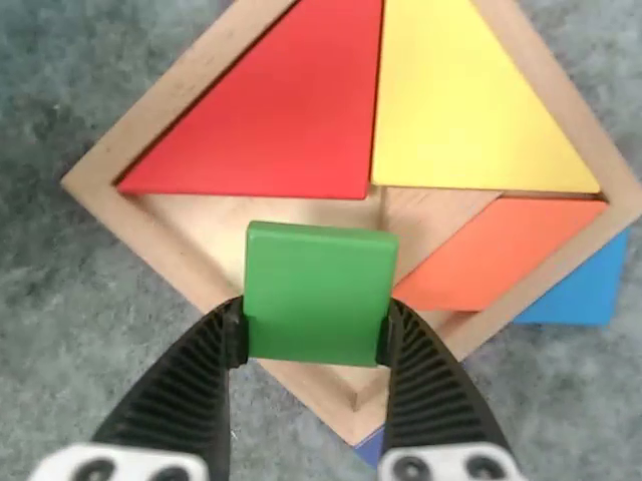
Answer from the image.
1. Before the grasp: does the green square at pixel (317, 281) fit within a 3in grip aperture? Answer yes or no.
yes
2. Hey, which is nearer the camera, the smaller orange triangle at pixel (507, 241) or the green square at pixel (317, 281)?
the green square
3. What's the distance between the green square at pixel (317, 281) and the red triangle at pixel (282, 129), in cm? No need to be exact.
approx. 4cm
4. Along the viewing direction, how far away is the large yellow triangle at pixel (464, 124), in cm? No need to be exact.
approx. 13cm
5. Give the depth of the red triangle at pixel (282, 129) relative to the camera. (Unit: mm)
approx. 123mm
